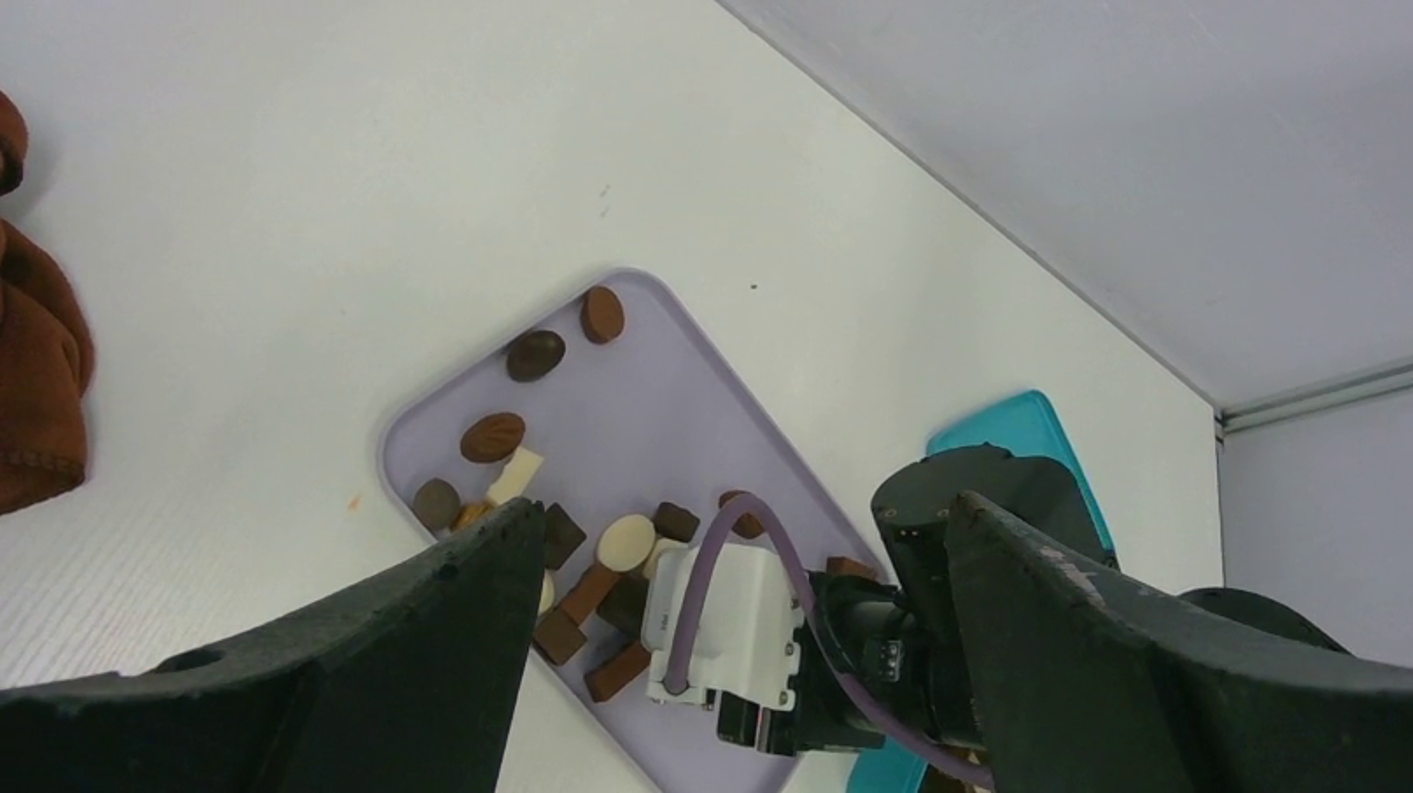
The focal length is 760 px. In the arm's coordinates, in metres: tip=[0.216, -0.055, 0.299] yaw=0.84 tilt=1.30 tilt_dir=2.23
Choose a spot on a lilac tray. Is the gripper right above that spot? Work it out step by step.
Lilac tray: pixel (652, 431)
Spot straight below the gripper: (431, 629)
Offset right in the picture ≈ 0.114 m
Offset up in the picture ≈ 0.126 m
Picture right, in the arm's axes = (cos(yaw), sin(yaw)) = (cos(0.84), sin(0.84)) = (0.667, 0.745)
Picture up, in the arm's axes = (-sin(yaw), cos(yaw)) = (-0.745, 0.667)
Move = offset right · picture right + offset up · picture up = 0.114 · (0.667, 0.745) + 0.126 · (-0.745, 0.667) = (-0.018, 0.169) m
New position = tip + move = (0.216, -0.055) + (-0.018, 0.169) = (0.198, 0.114) m
Distance to move = √((-0.018)² + 0.169²) = 0.170 m
Lined up (within 0.02 m)? 0.170 ≥ 0.02, so no
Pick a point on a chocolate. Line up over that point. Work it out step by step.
Chocolate: pixel (538, 349)
Spot straight below the gripper: (431, 629)
Offset right in the picture ≈ 0.032 m
Offset up in the picture ≈ 0.155 m
Picture right, in the arm's axes = (cos(yaw), sin(yaw)) = (cos(0.84), sin(0.84)) = (0.667, 0.745)
Picture up, in the arm's axes = (-sin(yaw), cos(yaw)) = (-0.745, 0.667)
Move = offset right · picture right + offset up · picture up = 0.032 · (0.667, 0.745) + 0.155 · (-0.745, 0.667) = (-0.094, 0.127) m
New position = tip + move = (0.216, -0.055) + (-0.094, 0.127) = (0.122, 0.072) m
Distance to move = √((-0.094)² + 0.127²) = 0.158 m
Lined up before the move (within 0.02 m)? 0.158 ≥ 0.02, so no
